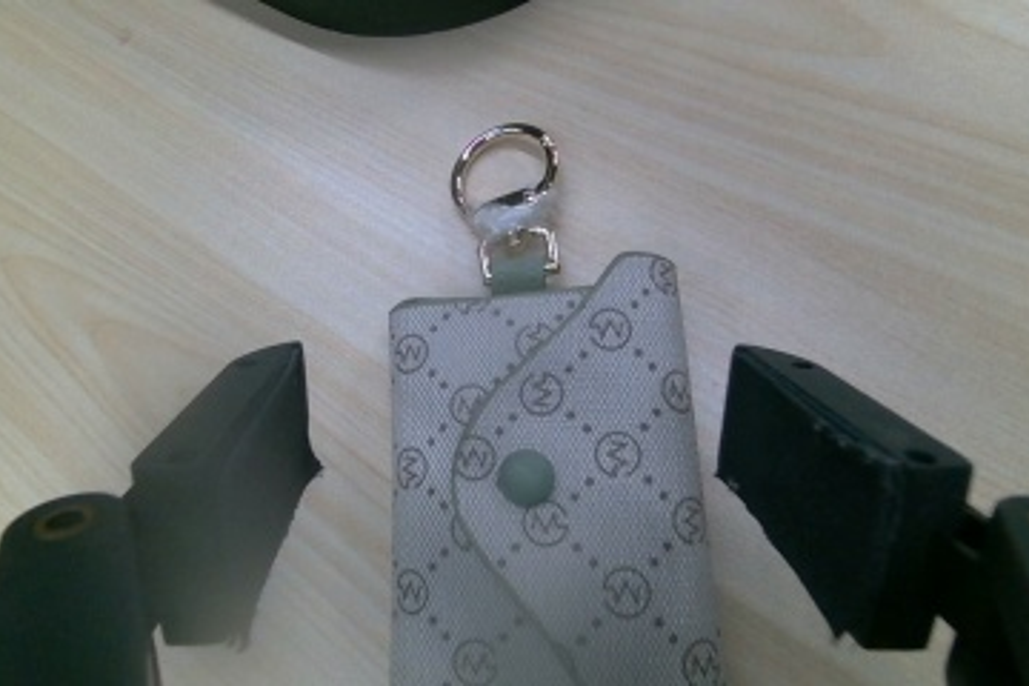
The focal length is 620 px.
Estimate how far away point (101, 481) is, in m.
0.166
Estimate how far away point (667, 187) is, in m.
0.154
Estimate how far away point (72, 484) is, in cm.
16.7
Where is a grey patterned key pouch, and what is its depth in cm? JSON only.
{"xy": [555, 578], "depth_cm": 11.1}
